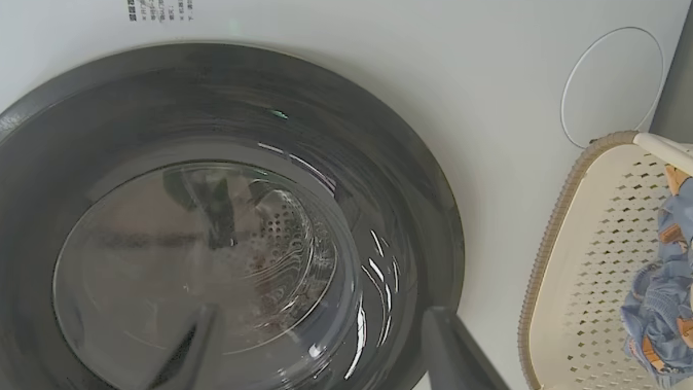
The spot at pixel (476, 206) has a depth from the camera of 0.50 metres.
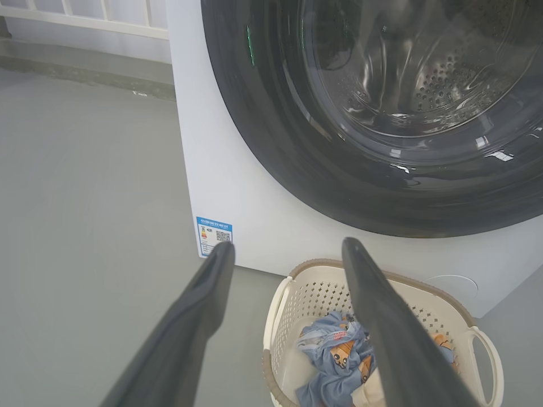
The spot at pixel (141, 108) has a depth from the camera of 1.01 metres.
